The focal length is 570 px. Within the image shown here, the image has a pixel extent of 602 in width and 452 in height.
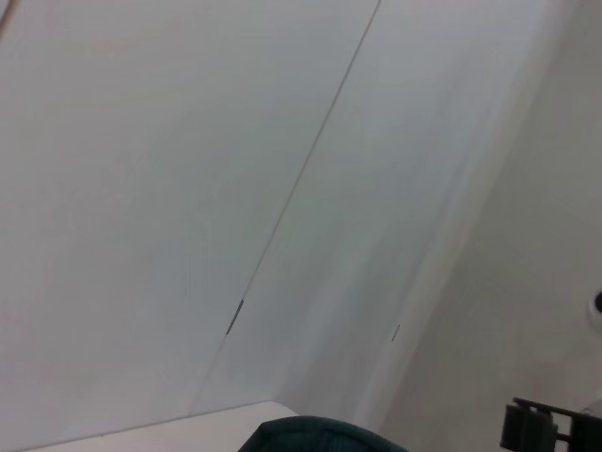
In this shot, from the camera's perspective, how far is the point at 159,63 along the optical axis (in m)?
0.402

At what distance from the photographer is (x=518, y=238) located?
162.0 centimetres

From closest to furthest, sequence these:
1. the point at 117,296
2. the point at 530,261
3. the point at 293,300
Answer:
the point at 117,296
the point at 293,300
the point at 530,261

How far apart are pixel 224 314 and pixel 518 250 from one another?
1.219 metres

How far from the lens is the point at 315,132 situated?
24.75 inches

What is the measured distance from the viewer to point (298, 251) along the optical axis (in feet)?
2.329

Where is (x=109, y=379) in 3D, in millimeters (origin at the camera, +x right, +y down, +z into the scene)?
(-157, 128, 491)

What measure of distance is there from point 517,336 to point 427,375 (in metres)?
0.268

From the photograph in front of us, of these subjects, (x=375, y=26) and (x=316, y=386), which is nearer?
(x=375, y=26)

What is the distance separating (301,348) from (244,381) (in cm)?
14.6

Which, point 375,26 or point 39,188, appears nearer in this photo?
point 39,188

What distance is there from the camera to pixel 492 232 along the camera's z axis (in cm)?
165.3

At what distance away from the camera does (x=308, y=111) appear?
1.961ft

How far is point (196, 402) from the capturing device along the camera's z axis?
640 millimetres

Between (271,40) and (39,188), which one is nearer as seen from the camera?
(39,188)

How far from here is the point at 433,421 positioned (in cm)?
159.7

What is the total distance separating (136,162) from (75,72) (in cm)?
8.6

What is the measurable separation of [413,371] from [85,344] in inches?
52.77

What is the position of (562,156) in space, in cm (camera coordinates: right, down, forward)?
(75.3, -20.2, 162.5)

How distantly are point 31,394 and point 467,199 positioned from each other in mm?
1201

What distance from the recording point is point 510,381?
1.543m

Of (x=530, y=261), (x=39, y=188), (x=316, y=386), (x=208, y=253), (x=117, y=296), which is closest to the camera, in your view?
(x=39, y=188)

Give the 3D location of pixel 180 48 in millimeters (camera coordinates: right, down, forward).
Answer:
(-82, -129, 413)
